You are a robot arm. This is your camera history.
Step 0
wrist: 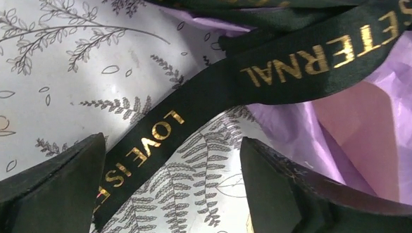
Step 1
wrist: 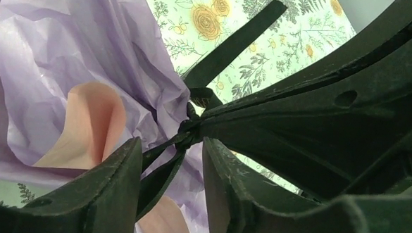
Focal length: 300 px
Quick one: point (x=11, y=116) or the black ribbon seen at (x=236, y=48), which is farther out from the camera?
the black ribbon seen at (x=236, y=48)
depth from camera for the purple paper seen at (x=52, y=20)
7.4 inches
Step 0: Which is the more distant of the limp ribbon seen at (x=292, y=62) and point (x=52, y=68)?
point (x=52, y=68)
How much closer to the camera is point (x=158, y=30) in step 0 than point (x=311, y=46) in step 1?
13.4 inches
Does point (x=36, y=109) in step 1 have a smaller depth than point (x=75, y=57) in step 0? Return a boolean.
false
